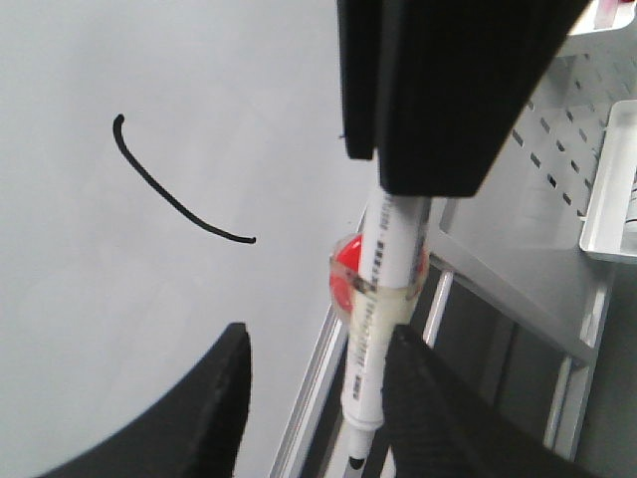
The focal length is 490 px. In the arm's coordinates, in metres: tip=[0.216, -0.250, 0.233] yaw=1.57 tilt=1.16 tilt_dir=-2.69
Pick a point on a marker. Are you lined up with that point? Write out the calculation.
Marker: at (383, 300)
Spot straight below the gripper: (362, 376)
Offset right in the picture ~ 0.016 m
Offset up in the picture ~ 0.012 m
Picture right, in the arm's axes = (cos(yaw), sin(yaw)) = (cos(1.57), sin(1.57)) = (0.001, 1.000)
Picture up, in the arm's axes = (-sin(yaw), cos(yaw)) = (-1.000, 0.001)
Move = offset right * picture right + offset up * picture up = 0.016 * (0.001, 1.000) + 0.012 * (-1.000, 0.001) = (-0.012, 0.016) m
New position = tip + move = (0.216, -0.250) + (-0.012, 0.016) = (0.204, -0.234) m
Distance to move = sqrt((-0.012)**2 + 0.016**2) = 0.02000 m
Lined up (within 0.02 m)? 0.02000 >= 0.02, so no
